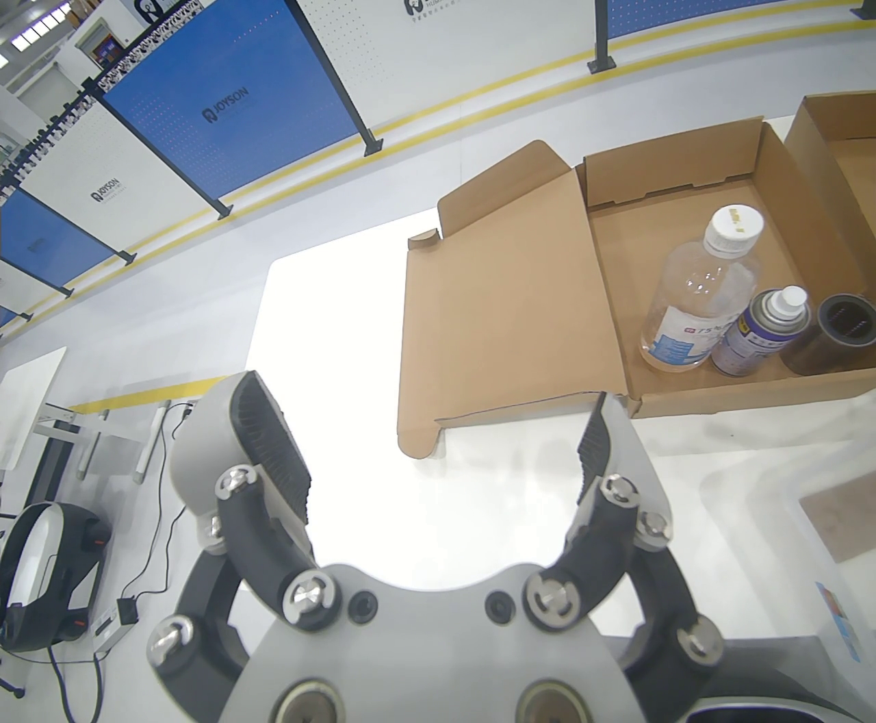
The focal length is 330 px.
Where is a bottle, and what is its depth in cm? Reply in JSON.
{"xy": [710, 277], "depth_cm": 22.4}
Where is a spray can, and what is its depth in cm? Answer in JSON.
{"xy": [774, 320], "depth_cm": 23.7}
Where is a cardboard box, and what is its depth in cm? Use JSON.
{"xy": [524, 309], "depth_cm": 38.3}
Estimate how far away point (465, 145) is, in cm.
187.6
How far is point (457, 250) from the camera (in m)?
0.48
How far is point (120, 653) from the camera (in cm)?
129.4
